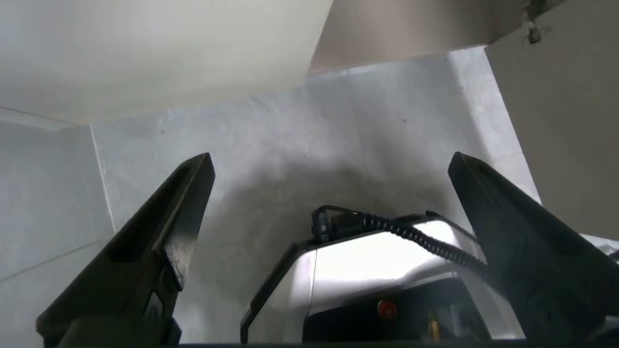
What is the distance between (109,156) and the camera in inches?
26.72

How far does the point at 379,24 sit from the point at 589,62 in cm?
34.0

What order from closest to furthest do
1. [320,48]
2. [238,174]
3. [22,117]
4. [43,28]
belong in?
[43,28]
[22,117]
[320,48]
[238,174]

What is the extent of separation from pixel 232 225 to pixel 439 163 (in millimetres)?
516

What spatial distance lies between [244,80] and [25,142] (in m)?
0.363

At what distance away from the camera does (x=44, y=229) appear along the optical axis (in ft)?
1.669

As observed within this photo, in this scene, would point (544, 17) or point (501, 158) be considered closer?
point (544, 17)

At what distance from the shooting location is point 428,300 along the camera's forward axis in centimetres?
53.2

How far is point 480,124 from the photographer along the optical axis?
2.567 feet

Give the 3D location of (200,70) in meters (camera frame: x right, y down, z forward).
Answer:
(-0.132, -0.126, 0.385)

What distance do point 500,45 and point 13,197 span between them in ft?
2.846

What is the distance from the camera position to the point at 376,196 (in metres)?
0.757

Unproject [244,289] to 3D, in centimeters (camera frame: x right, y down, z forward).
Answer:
(-15.0, 26.9, 73.4)

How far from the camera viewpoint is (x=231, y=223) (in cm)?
71.8

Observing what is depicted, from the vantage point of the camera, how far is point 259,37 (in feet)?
1.081

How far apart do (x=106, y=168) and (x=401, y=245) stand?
24.53 inches

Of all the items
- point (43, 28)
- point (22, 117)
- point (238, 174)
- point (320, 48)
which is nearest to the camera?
point (43, 28)

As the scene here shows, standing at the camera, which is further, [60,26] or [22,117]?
[22,117]

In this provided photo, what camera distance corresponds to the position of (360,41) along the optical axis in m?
0.610

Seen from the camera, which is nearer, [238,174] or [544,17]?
[544,17]

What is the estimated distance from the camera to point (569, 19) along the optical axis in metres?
0.471

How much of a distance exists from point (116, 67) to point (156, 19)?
10.5cm

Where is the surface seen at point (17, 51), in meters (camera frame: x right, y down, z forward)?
(-0.235, -0.098, 0.253)
